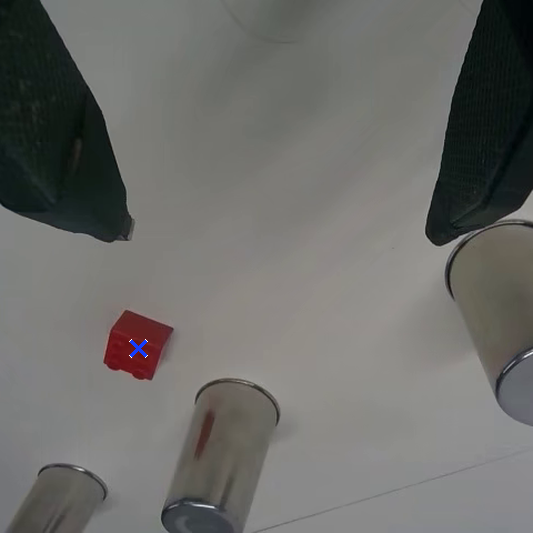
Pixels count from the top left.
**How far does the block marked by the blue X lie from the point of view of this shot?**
26 centimetres

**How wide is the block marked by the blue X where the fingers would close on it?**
3 centimetres

